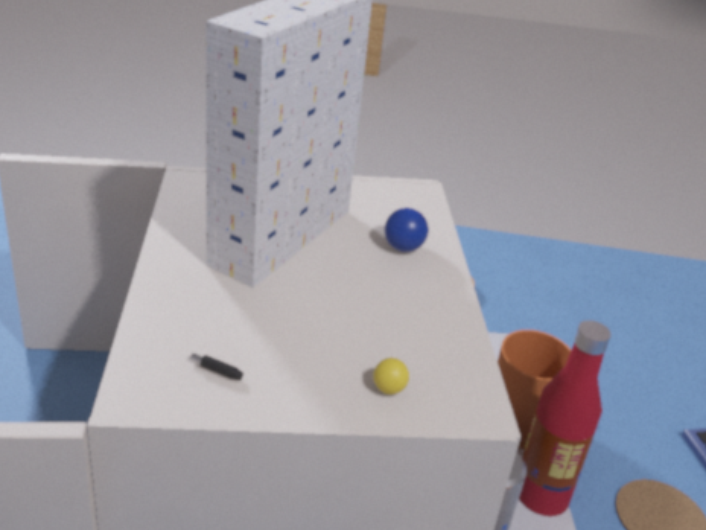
Looking at the coaster seen at 662,520 and the ball seen at 407,229, the one further back is the coaster.
Comparing pixel 92,443 and the bottle seen at 565,425, the smaller distance from the camera belongs to pixel 92,443.
Seen from the camera, pixel 463,238 lies at a depth of 130.0 cm.
The camera sees pixel 531,302 at a depth of 117.7 cm.
Taking depth into account, the bottle seen at 565,425 and the ball seen at 407,229 are 25.4 cm apart.
The camera is separated from pixel 107,457 by 56.8 cm.
Depth comparison of pixel 560,494 and pixel 270,308: the farther is pixel 560,494.
